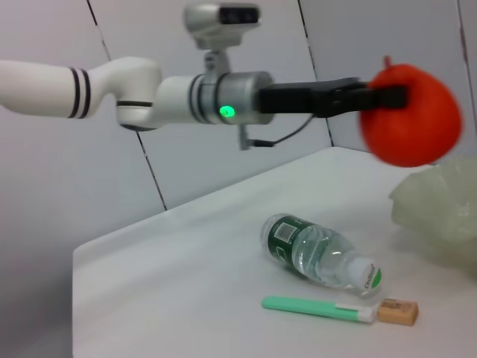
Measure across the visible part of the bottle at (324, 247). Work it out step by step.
True span ≈ 5.9 cm
Opposite edges: (310, 278), (333, 231)
Span in pixels = √((333 − 310)² + (278 − 231)²) = 52 px
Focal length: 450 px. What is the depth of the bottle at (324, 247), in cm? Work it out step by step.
Depth = focal length × true span ÷ span in pixels = 450 × 5.9 ÷ 52 = 51.1 cm
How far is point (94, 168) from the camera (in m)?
0.886
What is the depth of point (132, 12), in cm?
84.3
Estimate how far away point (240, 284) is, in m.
0.563
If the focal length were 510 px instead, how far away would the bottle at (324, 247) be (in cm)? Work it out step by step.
Depth = focal length × true span ÷ span in pixels = 510 × 5.9 ÷ 52 = 57.9 cm
